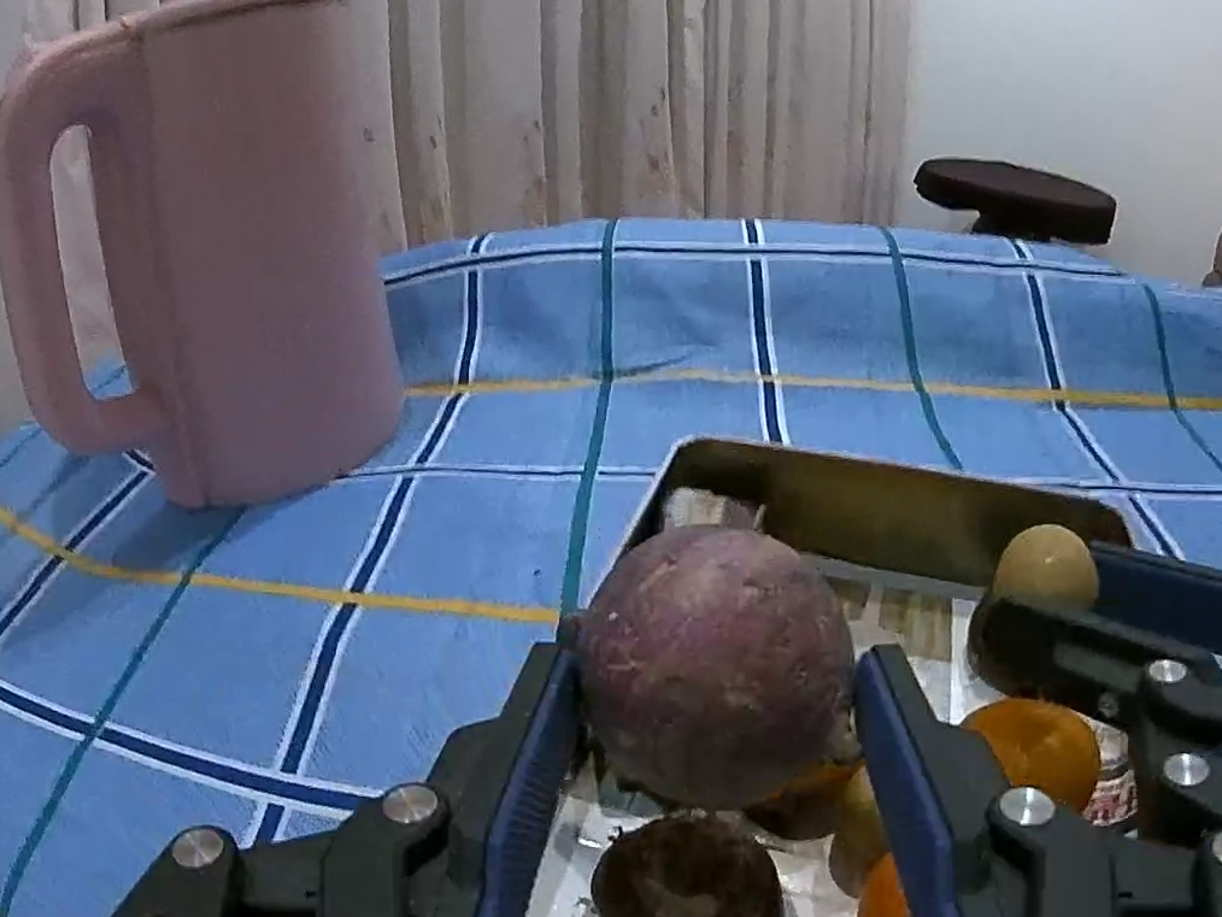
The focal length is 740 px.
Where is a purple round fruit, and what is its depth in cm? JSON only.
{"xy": [714, 640], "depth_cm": 10.4}
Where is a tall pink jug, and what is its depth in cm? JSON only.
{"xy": [245, 286], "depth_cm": 24.0}
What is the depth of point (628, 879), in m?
0.14
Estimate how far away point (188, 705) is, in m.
0.18
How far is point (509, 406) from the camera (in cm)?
34.6
